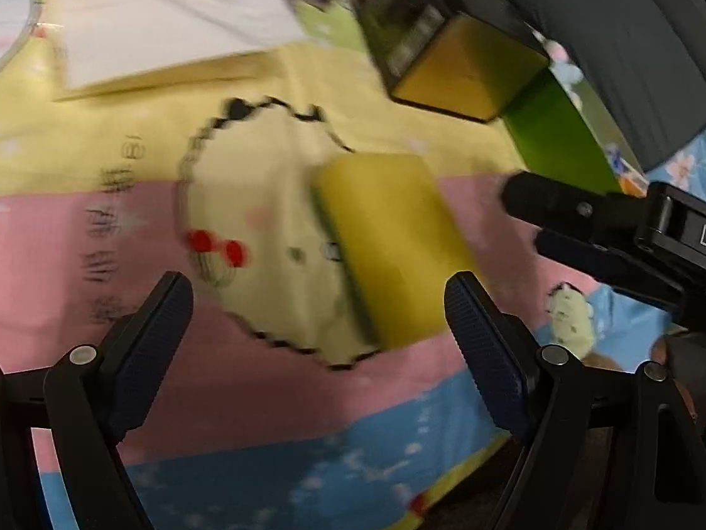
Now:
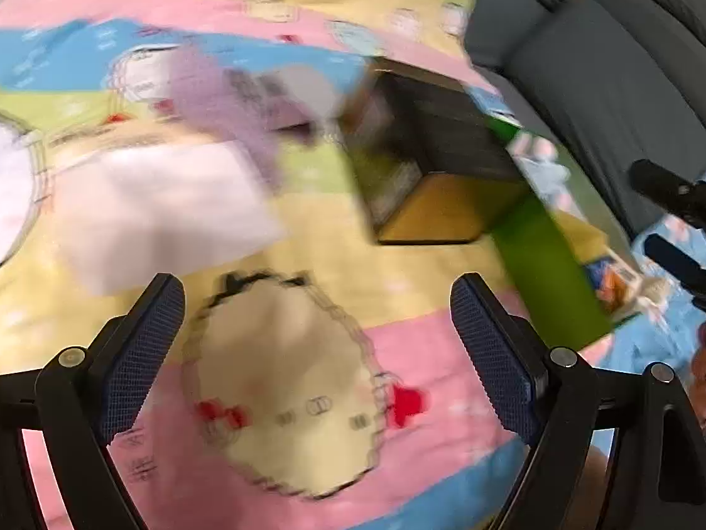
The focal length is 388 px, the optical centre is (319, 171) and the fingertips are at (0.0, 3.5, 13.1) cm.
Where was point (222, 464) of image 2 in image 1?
[217, 309]
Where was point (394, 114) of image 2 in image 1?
out of view
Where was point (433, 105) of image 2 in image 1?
out of view
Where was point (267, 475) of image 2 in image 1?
[274, 328]
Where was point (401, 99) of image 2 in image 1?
out of view
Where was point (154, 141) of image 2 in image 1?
out of view
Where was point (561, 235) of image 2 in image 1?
[583, 121]
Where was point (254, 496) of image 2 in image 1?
[258, 354]
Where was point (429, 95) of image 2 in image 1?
out of view
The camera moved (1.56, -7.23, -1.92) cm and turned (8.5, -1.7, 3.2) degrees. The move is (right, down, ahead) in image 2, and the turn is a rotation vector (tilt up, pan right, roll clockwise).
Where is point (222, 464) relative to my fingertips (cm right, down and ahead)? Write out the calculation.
In image 1: (217, 309)
Lens distortion: too large to triangulate
Depth by eye ≈ 15.2 cm
Right of the camera ≈ -4.9 cm
Down from the camera ≈ 15.0 cm
From the fingertips = (right, down, depth) − fingertips = (-4.9, 15.0, 15.2) − (0.0, 3.5, 13.1) = (-4.9, 11.5, 2.1) cm
Between the fingers? no
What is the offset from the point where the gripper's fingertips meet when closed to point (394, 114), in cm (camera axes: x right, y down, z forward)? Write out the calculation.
In image 1: out of view, so can't triangulate
Depth by eye ≈ 29.5 cm
Right of the camera = (x − centre x) × depth / focal length = (394 − 319) × 29.5 / 388 = 5.7 cm
Down from the camera = (y − centre y) × depth / focal length = (114 − 171) × 29.5 / 388 = -4.3 cm
From the fingertips = (right, down, depth) − fingertips = (5.7, -4.3, 29.5) − (0.0, 3.5, 13.1) = (5.7, -7.8, 16.4) cm
Between the fingers? no
